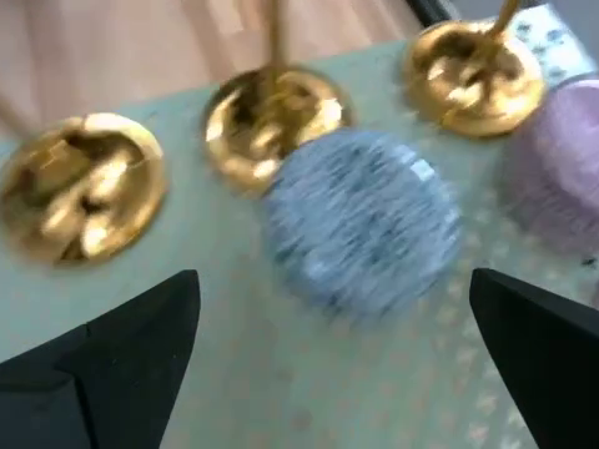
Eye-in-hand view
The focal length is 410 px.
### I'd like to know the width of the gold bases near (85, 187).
Probably around 2.7 inches.

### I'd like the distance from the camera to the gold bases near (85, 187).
Roughly 6.2 inches.

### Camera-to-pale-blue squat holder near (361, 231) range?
Around 4.8 inches.

